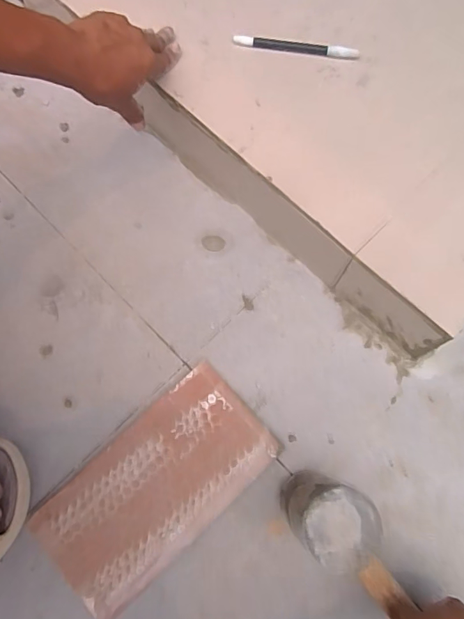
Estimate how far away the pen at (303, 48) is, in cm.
51.5
